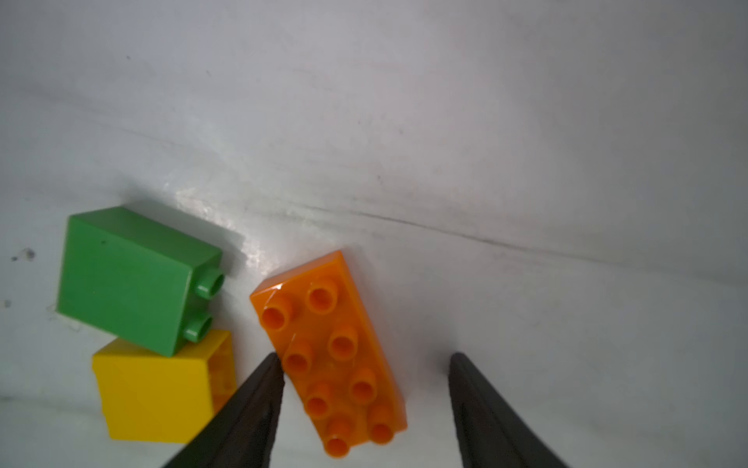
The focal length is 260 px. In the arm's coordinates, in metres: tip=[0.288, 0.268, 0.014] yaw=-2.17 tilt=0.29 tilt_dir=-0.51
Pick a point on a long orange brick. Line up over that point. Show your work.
Long orange brick: pixel (327, 352)
Going straight down, the gripper lands at: (367, 373)
Error right in the image ≈ -0.013 m
Error up in the image ≈ 0.013 m
Image right, in the arm's axes = (cos(yaw), sin(yaw)) = (cos(-2.17), sin(-2.17)) = (-0.564, -0.826)
Image up, in the arm's axes = (-sin(yaw), cos(yaw)) = (0.826, -0.564)
Move = error right × image right + error up × image up = -0.013 × (-0.564, -0.826) + 0.013 × (0.826, -0.564) = (0.018, 0.003) m
New position = tip + move = (0.288, 0.268) + (0.018, 0.003) = (0.306, 0.271) m
Length of the move = √(0.018² + 0.003²) = 0.018 m
Lined up to begin with (within 0.02 m)? 0.018 < 0.02, so yes
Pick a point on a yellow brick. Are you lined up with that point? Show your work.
Yellow brick: pixel (158, 389)
Going straight down, the gripper lands at: (367, 373)
Error right in the image ≈ -0.069 m
Error up in the image ≈ 0.000 m
Image right, in the arm's axes = (cos(yaw), sin(yaw)) = (cos(-2.17), sin(-2.17)) = (-0.564, -0.826)
Image up, in the arm's axes = (-sin(yaw), cos(yaw)) = (0.826, -0.564)
Move = error right × image right + error up × image up = -0.069 × (-0.564, -0.826) + 0.000 × (0.826, -0.564) = (0.039, 0.057) m
New position = tip + move = (0.288, 0.268) + (0.039, 0.057) = (0.327, 0.325) m
Length of the move = √(0.039² + 0.057²) = 0.069 m
Lined up (within 0.02 m)? 0.069 ≥ 0.02, so no
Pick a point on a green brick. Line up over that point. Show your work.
Green brick: pixel (134, 279)
Going straight down, the gripper lands at: (367, 373)
Error right in the image ≈ -0.070 m
Error up in the image ≈ 0.037 m
Image right, in the arm's axes = (cos(yaw), sin(yaw)) = (cos(-2.17), sin(-2.17)) = (-0.564, -0.826)
Image up, in the arm's axes = (-sin(yaw), cos(yaw)) = (0.826, -0.564)
Move = error right × image right + error up × image up = -0.070 × (-0.564, -0.826) + 0.037 × (0.826, -0.564) = (0.070, 0.037) m
New position = tip + move = (0.288, 0.268) + (0.070, 0.037) = (0.358, 0.305) m
Length of the move = √(0.070² + 0.037²) = 0.079 m
Lined up to begin with (within 0.02 m)? 0.079 ≥ 0.02, so no
